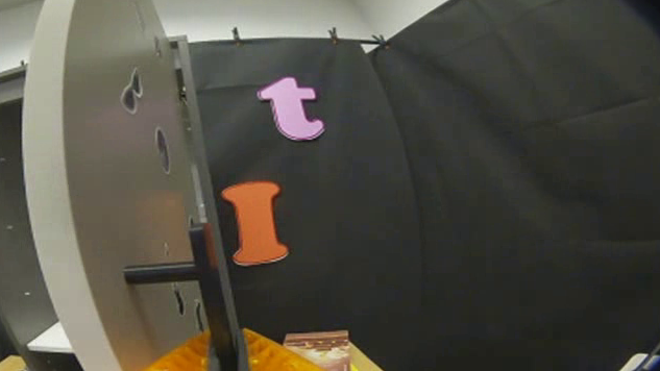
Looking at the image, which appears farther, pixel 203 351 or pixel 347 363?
pixel 347 363

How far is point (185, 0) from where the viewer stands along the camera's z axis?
145.2 centimetres

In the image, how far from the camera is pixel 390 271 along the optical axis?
1140 mm

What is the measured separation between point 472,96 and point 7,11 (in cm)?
235.7

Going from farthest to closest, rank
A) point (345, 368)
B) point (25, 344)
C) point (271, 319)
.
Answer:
point (271, 319) → point (345, 368) → point (25, 344)

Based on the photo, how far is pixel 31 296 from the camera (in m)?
0.428

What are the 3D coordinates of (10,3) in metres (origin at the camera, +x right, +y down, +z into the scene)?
(-1.661, -1.319, 0.952)

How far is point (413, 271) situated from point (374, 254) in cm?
18.4

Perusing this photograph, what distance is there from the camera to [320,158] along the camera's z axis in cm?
111.8

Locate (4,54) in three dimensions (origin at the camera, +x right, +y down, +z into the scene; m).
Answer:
(-1.568, -0.859, 0.956)

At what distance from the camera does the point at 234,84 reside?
104.7 cm

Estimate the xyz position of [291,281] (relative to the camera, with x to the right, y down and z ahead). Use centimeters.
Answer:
(-11.3, 35.2, 102.7)

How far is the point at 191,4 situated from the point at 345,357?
1933 mm

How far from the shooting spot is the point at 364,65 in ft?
4.097

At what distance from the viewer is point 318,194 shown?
3.602ft

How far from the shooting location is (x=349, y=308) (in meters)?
1.079

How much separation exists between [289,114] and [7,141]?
0.852 m

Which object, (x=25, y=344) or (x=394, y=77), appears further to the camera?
(x=394, y=77)

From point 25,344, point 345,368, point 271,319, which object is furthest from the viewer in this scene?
point 271,319

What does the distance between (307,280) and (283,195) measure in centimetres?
32.7

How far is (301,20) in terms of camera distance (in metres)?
1.721

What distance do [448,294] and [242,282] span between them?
2.416 ft

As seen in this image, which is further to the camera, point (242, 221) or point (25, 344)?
point (242, 221)
